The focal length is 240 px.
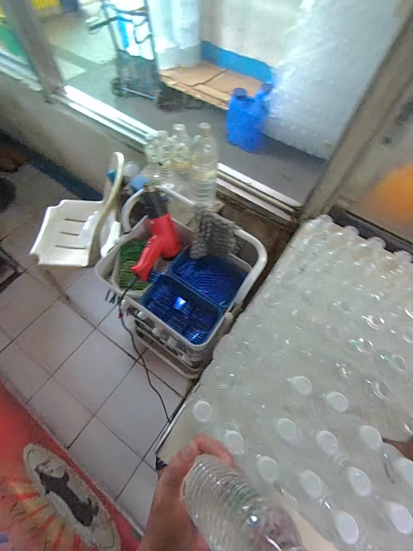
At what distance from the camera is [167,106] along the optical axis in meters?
2.194

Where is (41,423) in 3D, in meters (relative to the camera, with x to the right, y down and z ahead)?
(-0.697, 0.623, 1.017)

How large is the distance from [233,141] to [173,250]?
6.137 ft

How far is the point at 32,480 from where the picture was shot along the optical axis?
707 mm

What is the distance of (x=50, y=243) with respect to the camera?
3.568ft

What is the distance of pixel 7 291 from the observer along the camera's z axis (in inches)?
54.54

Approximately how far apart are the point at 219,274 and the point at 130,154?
2.173ft

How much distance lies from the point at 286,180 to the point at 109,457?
2.294m

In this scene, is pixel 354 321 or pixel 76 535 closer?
pixel 354 321

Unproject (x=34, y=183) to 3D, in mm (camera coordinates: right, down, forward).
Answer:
(-1213, -649, 1700)

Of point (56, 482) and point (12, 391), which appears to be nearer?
point (56, 482)

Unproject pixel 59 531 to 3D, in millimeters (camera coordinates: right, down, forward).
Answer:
(-385, 671, 633)

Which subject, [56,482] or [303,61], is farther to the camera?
[303,61]

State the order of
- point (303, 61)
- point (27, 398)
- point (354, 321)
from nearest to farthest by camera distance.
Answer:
point (354, 321) < point (27, 398) < point (303, 61)

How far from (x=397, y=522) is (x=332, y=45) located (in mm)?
1993

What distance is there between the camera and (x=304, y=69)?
60.62 inches

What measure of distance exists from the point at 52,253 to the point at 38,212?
2.905 ft

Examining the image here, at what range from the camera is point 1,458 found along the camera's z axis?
2.276 feet

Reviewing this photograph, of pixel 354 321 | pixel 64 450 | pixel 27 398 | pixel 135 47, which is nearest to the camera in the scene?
pixel 354 321

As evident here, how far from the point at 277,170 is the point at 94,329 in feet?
6.378

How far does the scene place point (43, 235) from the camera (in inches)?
42.88

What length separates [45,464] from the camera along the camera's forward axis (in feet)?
2.674

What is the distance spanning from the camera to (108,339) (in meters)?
1.260
